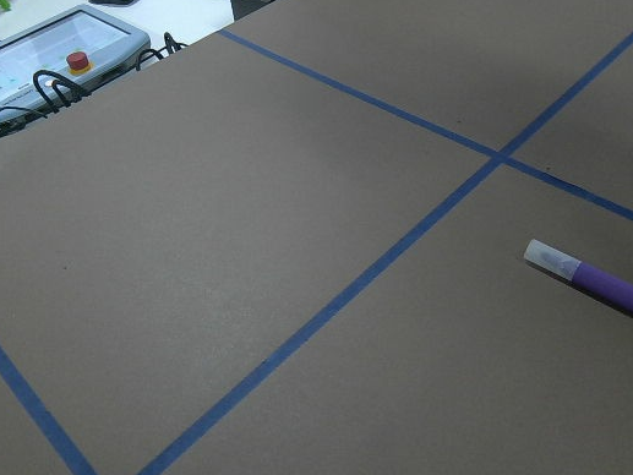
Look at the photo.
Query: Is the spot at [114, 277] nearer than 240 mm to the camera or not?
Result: Nope
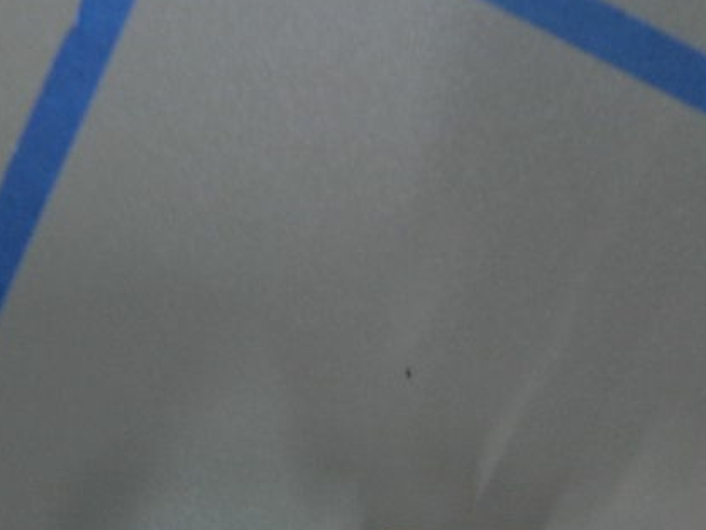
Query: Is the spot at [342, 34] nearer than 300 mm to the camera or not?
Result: Yep
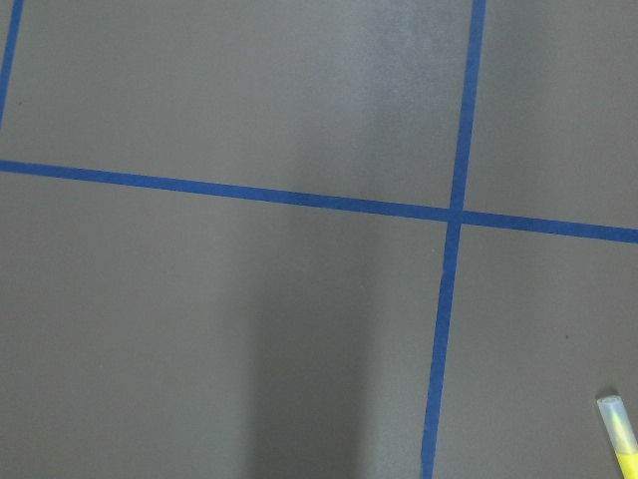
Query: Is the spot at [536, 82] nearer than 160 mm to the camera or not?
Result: Nope
